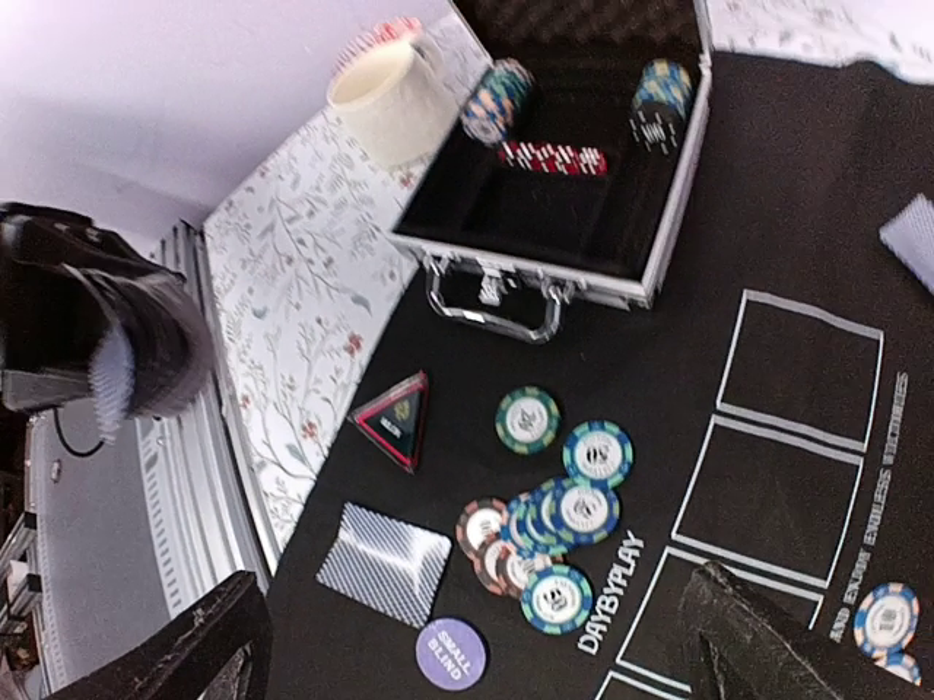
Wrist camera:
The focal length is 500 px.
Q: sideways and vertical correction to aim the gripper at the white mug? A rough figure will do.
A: left by 7 centimeters, up by 12 centimeters
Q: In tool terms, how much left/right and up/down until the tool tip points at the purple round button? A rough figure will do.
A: left by 1 centimeter, down by 19 centimeters
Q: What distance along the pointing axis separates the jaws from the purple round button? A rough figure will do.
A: 10 centimeters
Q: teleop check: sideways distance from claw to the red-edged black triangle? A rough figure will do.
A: left by 6 centimeters
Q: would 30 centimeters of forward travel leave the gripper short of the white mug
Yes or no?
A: yes
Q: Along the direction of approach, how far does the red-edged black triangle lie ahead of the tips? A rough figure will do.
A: 23 centimeters
